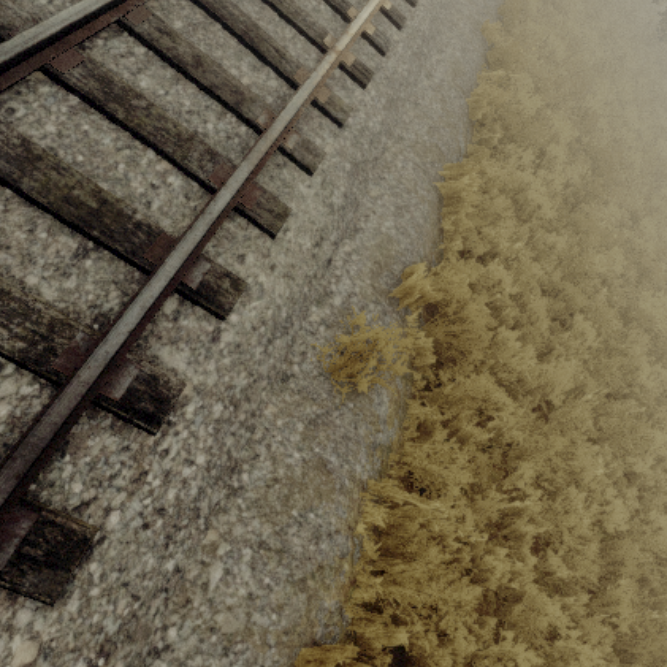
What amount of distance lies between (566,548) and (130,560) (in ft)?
14.3

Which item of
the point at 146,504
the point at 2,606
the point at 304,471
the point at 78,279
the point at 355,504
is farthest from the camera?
the point at 355,504

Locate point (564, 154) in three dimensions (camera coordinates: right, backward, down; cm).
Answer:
(446, -975, -338)

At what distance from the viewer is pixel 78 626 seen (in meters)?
2.48

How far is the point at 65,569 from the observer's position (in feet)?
8.25

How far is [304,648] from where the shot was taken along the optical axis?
3.13m

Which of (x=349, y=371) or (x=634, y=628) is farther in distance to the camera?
(x=634, y=628)

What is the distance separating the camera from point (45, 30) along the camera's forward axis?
3.84 meters

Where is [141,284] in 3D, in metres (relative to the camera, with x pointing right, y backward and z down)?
(-1.27, -3.56, -0.31)

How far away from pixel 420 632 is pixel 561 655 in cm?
191

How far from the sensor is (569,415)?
6048 millimetres

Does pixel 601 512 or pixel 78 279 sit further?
pixel 601 512

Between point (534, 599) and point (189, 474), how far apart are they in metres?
3.58

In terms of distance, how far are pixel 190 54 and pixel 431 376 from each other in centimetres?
371

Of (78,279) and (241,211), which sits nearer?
(78,279)

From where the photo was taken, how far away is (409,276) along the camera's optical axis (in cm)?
524

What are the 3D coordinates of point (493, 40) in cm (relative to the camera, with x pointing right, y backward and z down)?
(313, -1011, -558)

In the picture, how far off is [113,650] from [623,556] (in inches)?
207

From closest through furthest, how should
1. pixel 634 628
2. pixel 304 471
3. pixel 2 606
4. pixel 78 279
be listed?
pixel 2 606 < pixel 78 279 < pixel 304 471 < pixel 634 628

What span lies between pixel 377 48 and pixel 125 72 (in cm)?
371

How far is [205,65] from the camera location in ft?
15.9

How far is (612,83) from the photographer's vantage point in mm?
15131

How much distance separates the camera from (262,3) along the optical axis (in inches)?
235
